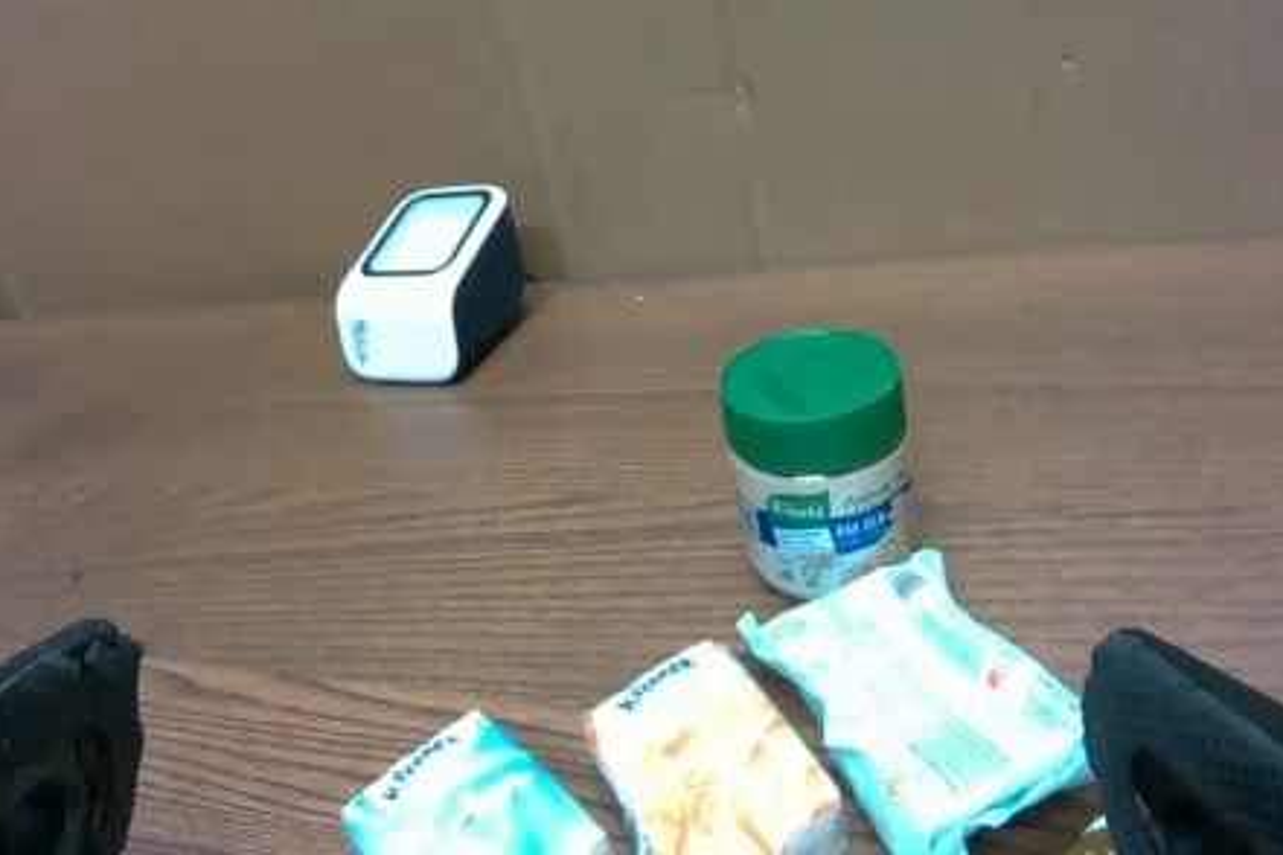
Nudging the teal plastic packet at pixel 949,719 so it sits further from the image's vertical centre line means moving it which way, right or left?
Answer:
Right.
If the teal plastic packet at pixel 949,719 were pushed to the right in the image, would it end up nearer the photo's centre?
Answer:
No.
